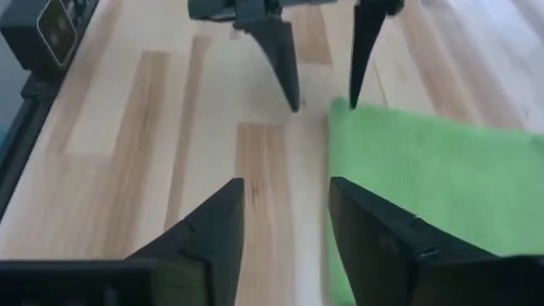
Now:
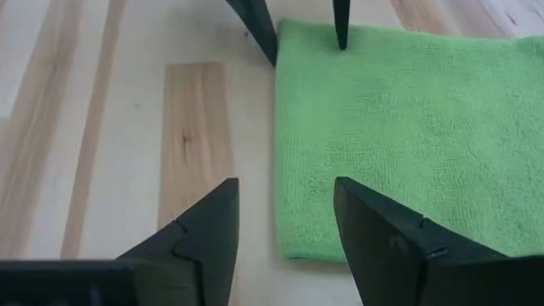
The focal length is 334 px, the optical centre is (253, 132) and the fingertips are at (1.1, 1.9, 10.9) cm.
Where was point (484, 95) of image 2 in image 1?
[499, 180]
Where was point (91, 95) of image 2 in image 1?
[176, 144]
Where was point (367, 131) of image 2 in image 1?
[406, 198]
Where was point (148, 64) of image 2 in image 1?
[223, 121]
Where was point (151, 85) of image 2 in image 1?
[225, 139]
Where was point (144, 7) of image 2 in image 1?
[218, 69]
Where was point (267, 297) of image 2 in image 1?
out of view
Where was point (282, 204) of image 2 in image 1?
[333, 254]
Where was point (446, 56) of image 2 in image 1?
[467, 142]
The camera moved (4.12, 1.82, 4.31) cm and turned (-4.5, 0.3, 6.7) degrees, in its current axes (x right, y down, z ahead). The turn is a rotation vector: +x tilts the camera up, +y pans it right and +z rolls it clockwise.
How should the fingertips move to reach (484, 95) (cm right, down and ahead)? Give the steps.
Match in image 1: (499, 180)
Lens distortion: small
Without the rotation = (499, 180) rotated by (4.5, -0.3, -6.7) degrees = (498, 125)
Disparity in y = 125 - 95 = 30 px
Pixels from centre = 125 - 132 = -7 px
Depth = (focal length * move down - pixels from centre * move ahead) / disparity = (334 * 1.82 - (-7) * 4.31) / 30 = (607.88 - (-30.17)) / 30 = 638.05 / 30 = 21.3 cm
Right of the camera ≈ 14.9 cm
Down from the camera ≈ -2.4 cm
From the fingertips = (right, down, depth) - fingertips = (14.9, -2.4, 21.3) - (1.1, 1.9, 10.9) = (13.8, -4.3, 10.4) cm
Is that point where the fingertips would close? no
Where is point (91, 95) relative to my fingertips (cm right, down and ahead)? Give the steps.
Match in image 1: (176, 144)
Lens distortion: small
Without the rotation = (176, 144) rotated by (4.5, -0.3, -6.7) degrees = (175, 127)
Disparity in x = 175 - 91 = 84 px
Pixels from centre = 175 - 253 = -78 px
Depth = (focal length * move right - pixels from centre * move ahead) / disparity = (334 * 4.12 - (-78) * 4.31) / 84 = (1376.08 - (-336.18)) / 84 = 1712.26 / 84 = 20.4 cm
Right of the camera = (x - centre x) * depth / focal length = (91 - 253) * 20.4 / 334 = -9.9 cm
Down from the camera = (y - centre y) * depth / focal length = (95 - 132) * 20.4 / 334 = -2.3 cm
From the fingertips = (right, down, depth) - fingertips = (-9.9, -2.3, 20.4) - (1.1, 1.9, 10.9) = (-11.0, -4.2, 9.5) cm
Is that point where the fingertips would close? no
